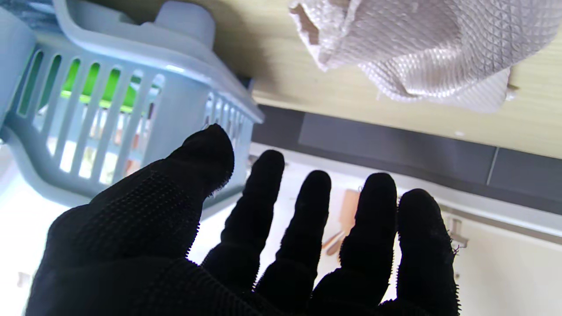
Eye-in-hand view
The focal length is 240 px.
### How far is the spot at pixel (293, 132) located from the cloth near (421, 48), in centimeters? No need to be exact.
44 cm

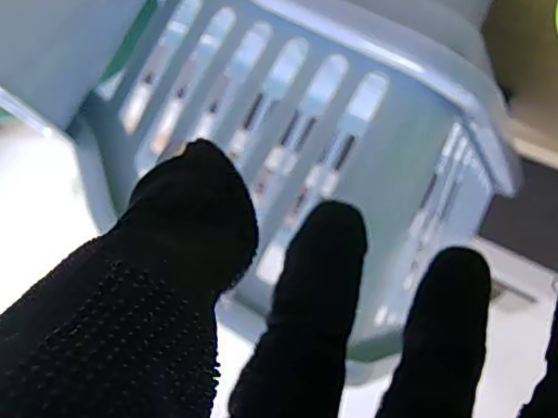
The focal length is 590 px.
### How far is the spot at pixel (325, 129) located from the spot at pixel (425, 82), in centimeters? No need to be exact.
5 cm

